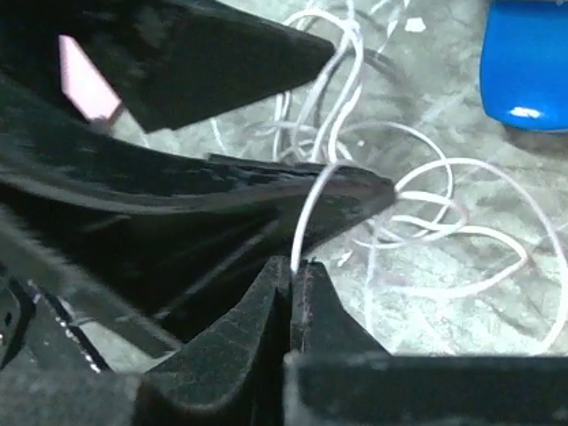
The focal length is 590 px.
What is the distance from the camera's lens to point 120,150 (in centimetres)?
13.1

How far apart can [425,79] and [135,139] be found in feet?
0.580

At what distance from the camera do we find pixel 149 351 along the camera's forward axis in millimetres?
171

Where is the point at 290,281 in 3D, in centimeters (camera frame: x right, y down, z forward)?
(0.2, 1.4, 12.4)

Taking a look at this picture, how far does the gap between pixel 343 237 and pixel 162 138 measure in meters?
0.126

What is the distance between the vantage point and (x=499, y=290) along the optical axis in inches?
8.67

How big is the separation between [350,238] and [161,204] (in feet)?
0.462

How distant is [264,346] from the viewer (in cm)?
8.9

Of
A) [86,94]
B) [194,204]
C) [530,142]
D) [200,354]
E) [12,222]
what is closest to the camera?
[200,354]

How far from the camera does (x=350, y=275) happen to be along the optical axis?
10.20 inches

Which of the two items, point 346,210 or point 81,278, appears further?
point 346,210

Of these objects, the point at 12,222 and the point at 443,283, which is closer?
the point at 12,222

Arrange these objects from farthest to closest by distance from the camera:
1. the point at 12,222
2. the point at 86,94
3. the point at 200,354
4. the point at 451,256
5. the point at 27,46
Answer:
the point at 86,94
the point at 451,256
the point at 27,46
the point at 12,222
the point at 200,354

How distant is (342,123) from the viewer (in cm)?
25.9

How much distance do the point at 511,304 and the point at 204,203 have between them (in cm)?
13.5

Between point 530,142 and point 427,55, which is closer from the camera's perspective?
point 530,142

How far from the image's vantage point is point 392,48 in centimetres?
24.4

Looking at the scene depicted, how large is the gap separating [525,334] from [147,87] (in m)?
0.162

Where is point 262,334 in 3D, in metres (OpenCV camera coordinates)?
(-0.003, 0.019, 0.093)

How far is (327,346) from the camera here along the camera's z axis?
0.087 meters

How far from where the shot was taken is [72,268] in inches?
5.21

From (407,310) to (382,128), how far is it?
77 millimetres

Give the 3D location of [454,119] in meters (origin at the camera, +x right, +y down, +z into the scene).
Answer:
(0.067, -0.037, 0.229)
